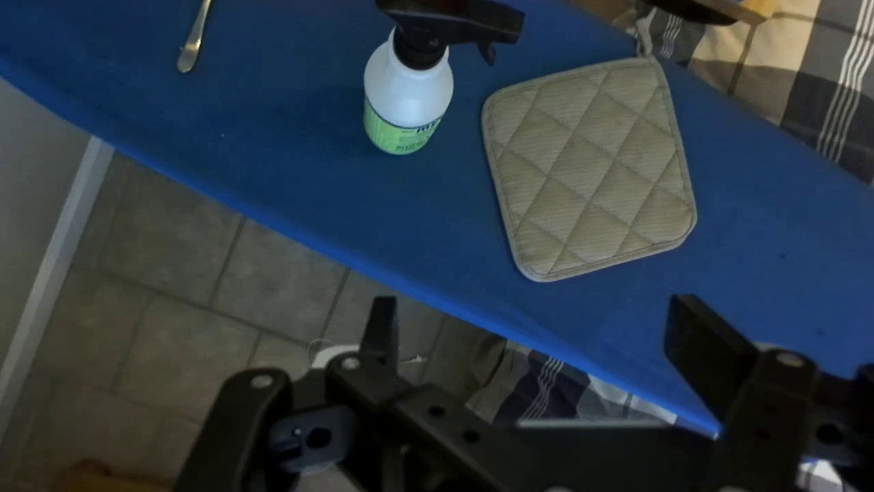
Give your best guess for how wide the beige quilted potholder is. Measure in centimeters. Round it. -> 21
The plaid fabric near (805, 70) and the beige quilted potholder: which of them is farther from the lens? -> plaid fabric
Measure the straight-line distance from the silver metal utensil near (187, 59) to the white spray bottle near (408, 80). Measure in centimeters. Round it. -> 26
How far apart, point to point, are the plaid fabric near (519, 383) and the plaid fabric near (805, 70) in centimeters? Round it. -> 69
